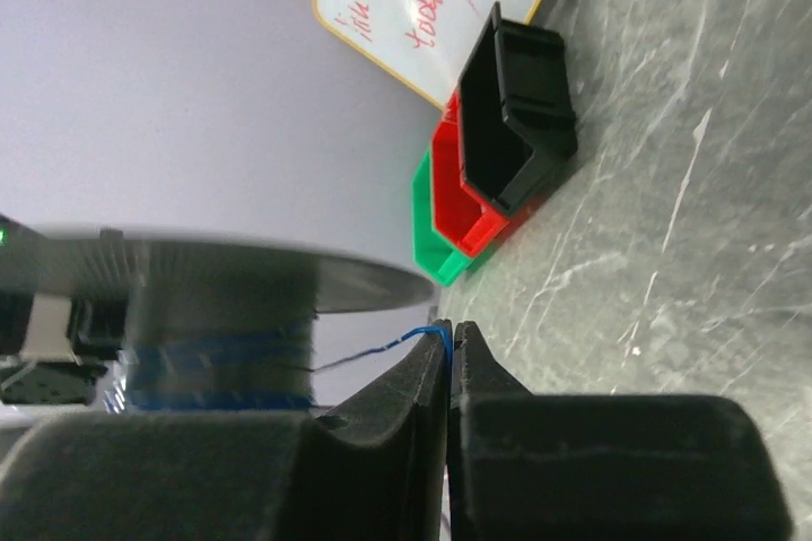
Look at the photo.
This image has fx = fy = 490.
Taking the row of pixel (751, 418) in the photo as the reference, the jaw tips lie above it.
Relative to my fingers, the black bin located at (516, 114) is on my right.
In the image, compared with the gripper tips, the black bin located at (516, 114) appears higher.
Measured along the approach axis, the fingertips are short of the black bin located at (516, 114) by 31.0 cm.
